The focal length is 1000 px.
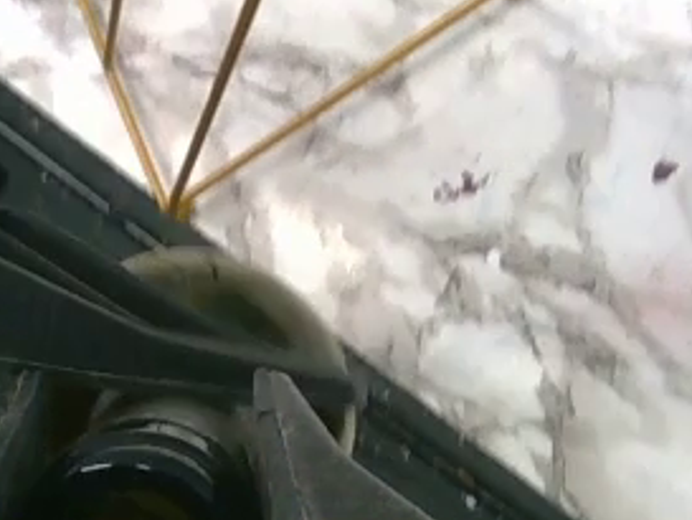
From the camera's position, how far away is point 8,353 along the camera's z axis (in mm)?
133

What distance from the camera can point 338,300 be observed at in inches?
18.73

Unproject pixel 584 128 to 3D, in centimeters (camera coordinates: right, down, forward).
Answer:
(9.7, -5.5, 43.1)

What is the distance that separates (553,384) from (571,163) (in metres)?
0.09

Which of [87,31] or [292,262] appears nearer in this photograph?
[292,262]

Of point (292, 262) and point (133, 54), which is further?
point (133, 54)

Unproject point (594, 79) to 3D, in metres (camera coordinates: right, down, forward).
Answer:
(0.101, -0.074, 0.428)

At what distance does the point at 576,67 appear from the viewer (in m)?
0.43

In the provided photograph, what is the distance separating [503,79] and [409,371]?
136 millimetres

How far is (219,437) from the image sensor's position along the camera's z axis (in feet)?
0.43

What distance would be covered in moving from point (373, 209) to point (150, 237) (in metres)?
0.13

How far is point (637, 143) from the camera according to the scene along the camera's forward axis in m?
0.42

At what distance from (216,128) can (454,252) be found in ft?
0.45

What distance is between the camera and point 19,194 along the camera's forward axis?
1.817 ft

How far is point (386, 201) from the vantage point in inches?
18.31

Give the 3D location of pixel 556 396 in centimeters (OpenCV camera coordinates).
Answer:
(8.8, 5.8, 43.9)

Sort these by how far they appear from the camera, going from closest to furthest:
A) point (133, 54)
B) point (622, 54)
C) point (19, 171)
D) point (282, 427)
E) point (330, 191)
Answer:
point (282, 427), point (622, 54), point (330, 191), point (133, 54), point (19, 171)

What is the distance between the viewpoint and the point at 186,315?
175 mm

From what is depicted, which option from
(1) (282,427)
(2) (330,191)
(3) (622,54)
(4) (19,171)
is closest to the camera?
(1) (282,427)

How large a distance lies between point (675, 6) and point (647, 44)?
0.02 meters

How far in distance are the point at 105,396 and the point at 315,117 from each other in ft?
1.11

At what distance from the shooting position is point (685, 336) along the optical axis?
0.42 metres

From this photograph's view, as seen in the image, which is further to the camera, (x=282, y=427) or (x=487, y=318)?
(x=487, y=318)
